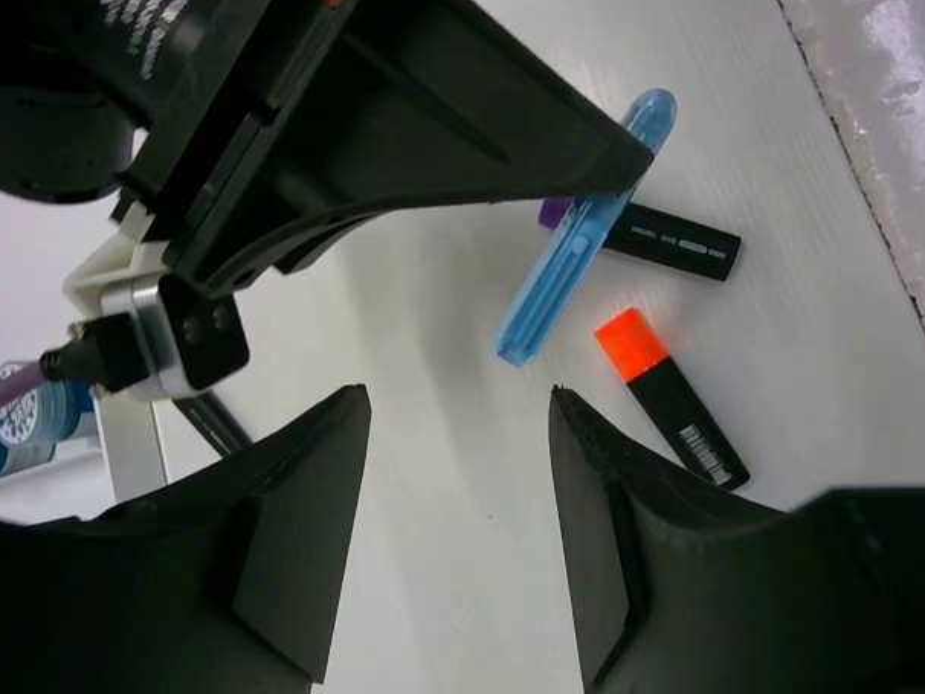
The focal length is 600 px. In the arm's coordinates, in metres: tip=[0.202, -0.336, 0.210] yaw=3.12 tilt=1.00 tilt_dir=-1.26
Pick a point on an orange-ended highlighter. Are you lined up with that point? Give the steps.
Orange-ended highlighter: pixel (673, 401)
Going straight down, the gripper lands at: (627, 378)
Offset right in the picture ≈ 0.023 m
Offset up in the picture ≈ -0.012 m
Picture right, in the arm's axes = (cos(yaw), sin(yaw)) = (cos(3.12), sin(3.12)) = (-1.000, 0.022)
Picture up, in the arm's axes = (-sin(yaw), cos(yaw)) = (-0.022, -1.000)
Move = offset right * picture right + offset up * picture up = 0.023 * (-1.000, 0.022) + (-0.012) * (-0.022, -1.000) = (-0.023, 0.013) m
New position = tip + move = (0.202, -0.336) + (-0.023, 0.013) = (0.179, -0.323) m
Distance to move = sqrt((-0.023)^2 + 0.013^2) = 0.026 m
Lined up (within 0.02 m)? 0.026 >= 0.02, so no
